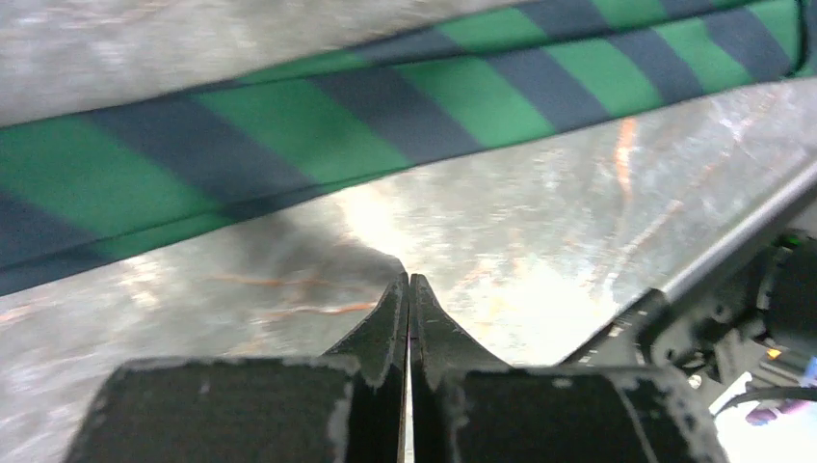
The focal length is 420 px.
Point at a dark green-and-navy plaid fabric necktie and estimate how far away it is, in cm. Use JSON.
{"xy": [128, 177], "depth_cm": 11.3}
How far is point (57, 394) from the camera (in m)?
0.121
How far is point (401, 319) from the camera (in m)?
0.102
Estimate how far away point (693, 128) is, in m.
0.202
